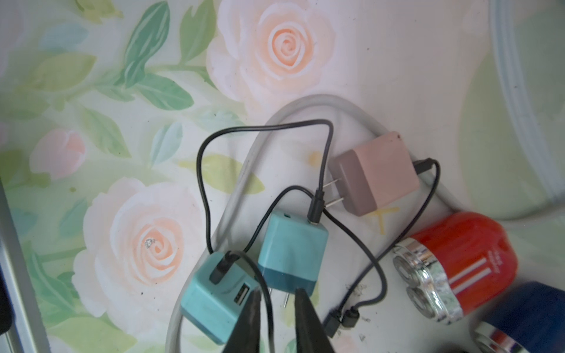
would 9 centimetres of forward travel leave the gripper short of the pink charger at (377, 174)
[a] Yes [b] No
b
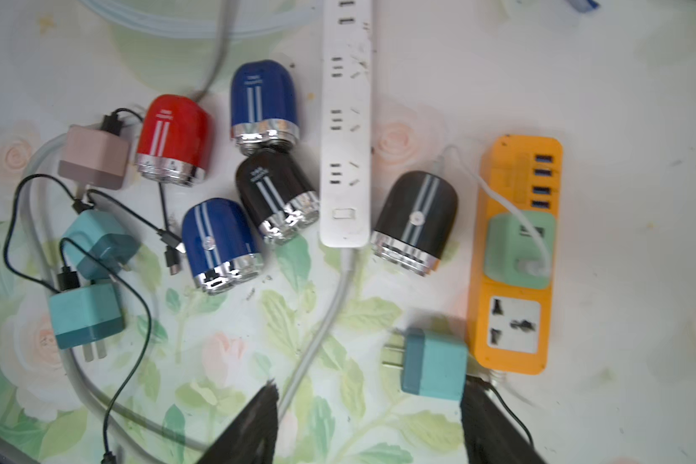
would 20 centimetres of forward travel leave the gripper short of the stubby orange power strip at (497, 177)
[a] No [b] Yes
a
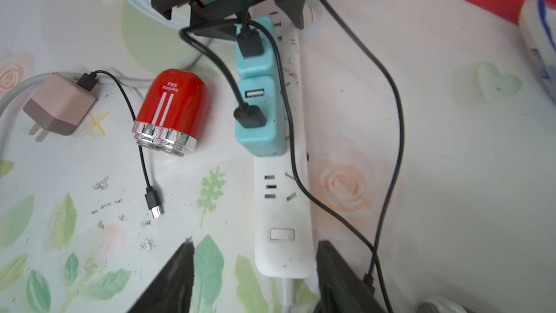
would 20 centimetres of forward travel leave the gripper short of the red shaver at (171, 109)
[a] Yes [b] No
b
